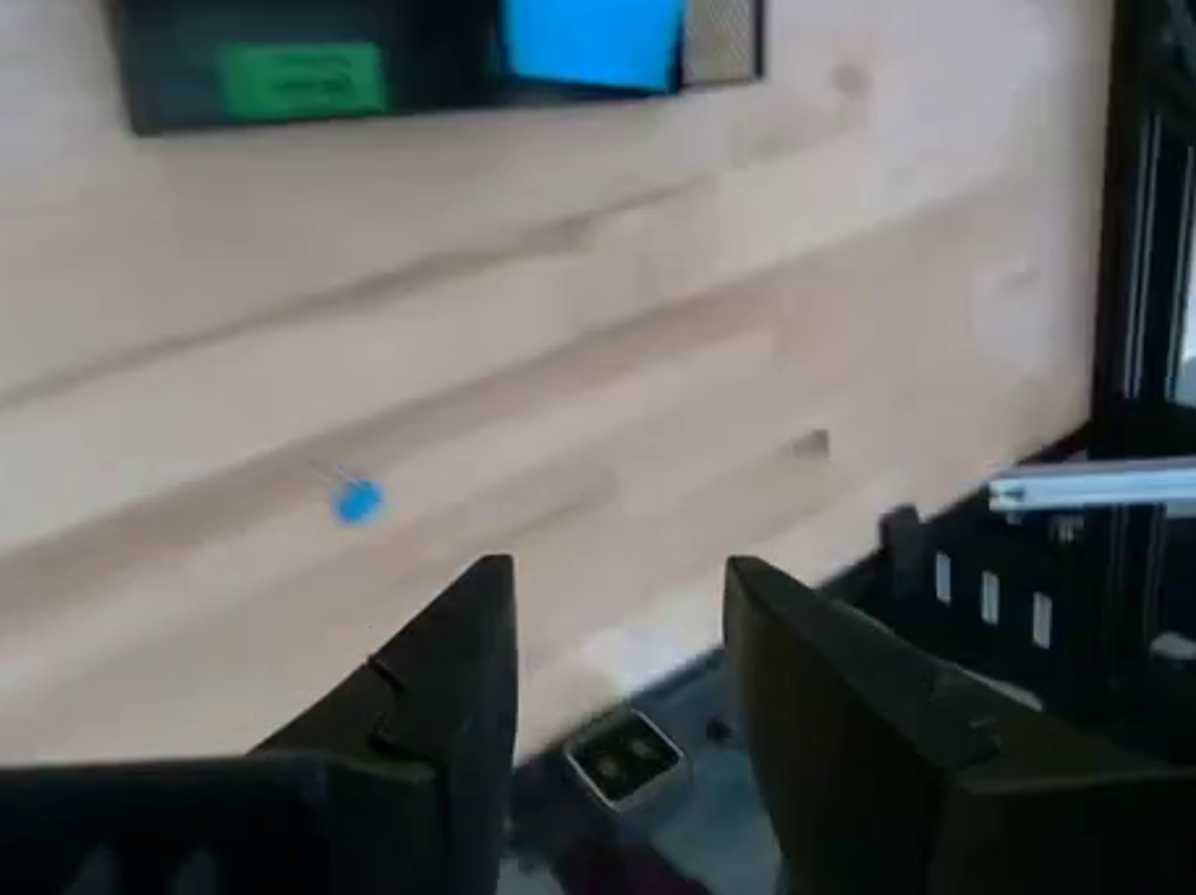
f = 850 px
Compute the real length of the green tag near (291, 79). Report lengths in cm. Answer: 4.9 cm, roughly.
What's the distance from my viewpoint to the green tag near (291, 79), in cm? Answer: Maybe 25.9 cm.
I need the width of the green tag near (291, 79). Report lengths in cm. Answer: I'd say 2.1 cm.
